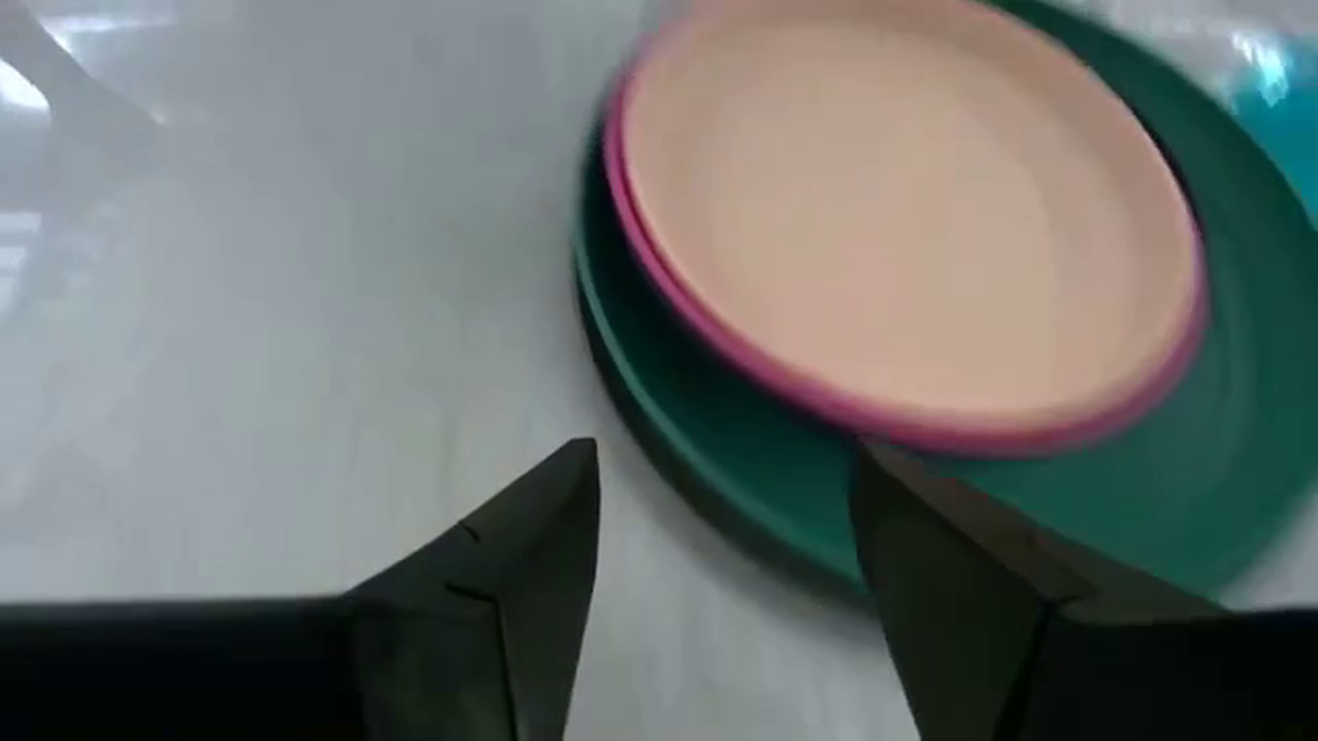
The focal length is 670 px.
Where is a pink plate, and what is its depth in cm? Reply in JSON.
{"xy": [903, 208], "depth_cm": 21.9}
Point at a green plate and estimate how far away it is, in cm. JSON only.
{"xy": [1178, 495], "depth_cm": 19.1}
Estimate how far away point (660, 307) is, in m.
0.209
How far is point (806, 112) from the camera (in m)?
0.232
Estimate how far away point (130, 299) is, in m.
0.236
